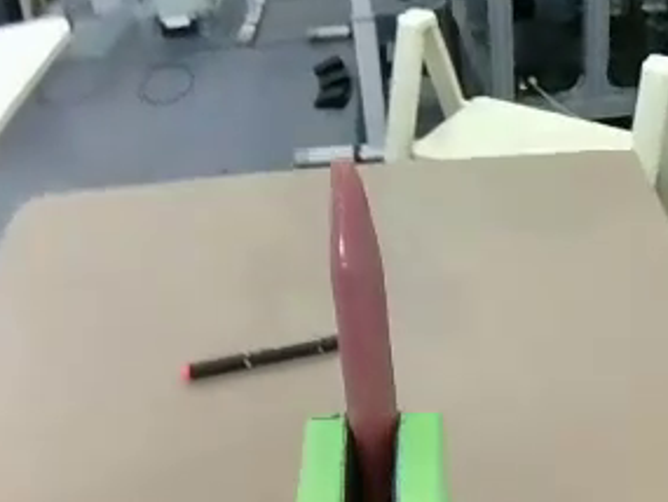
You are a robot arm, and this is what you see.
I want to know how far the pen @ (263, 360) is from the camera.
The pen @ (263, 360) has a depth from the camera of 0.59 m.
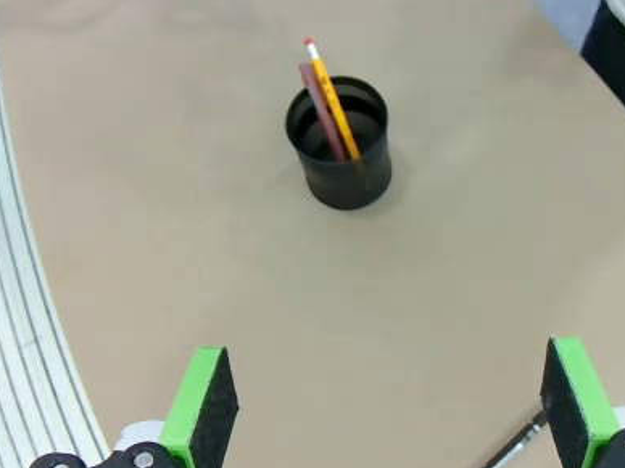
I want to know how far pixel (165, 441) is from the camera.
Pixel (165, 441) has a depth from the camera of 0.11 m.
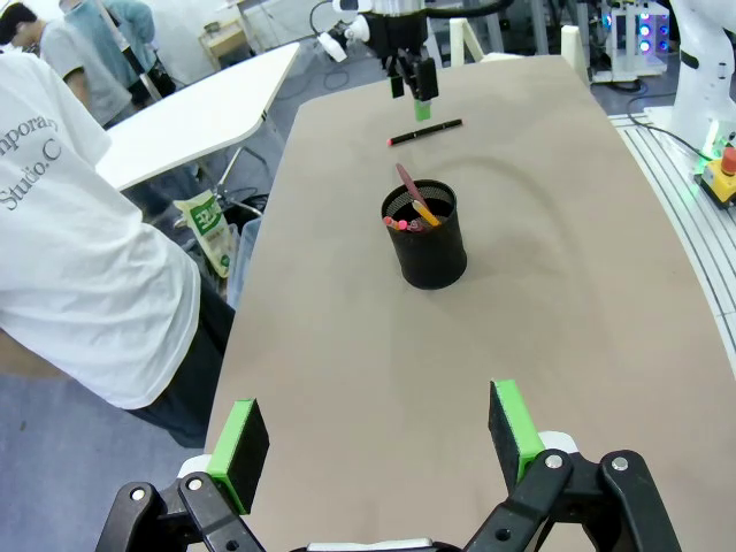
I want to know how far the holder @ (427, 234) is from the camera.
The holder @ (427, 234) has a depth from the camera of 0.41 m.
